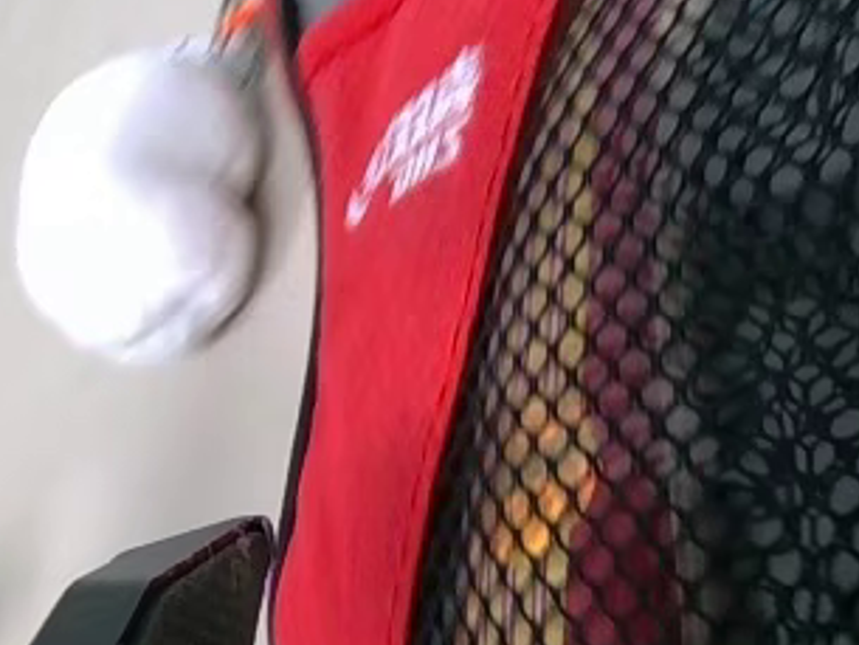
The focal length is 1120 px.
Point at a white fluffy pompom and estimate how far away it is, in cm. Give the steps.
Location: (145, 153)
Opposite edges: (129, 362), (147, 52)
Size in the image = √((147 - 129)² + (362 - 52)²) = 311 px
True size ≈ 7.1 cm
Depth = focal length · true size / size in the image = 1120 · 7.1 / 311 = 25.6 cm
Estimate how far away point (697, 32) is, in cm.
11.4
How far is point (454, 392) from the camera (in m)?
0.138
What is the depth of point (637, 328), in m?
0.115
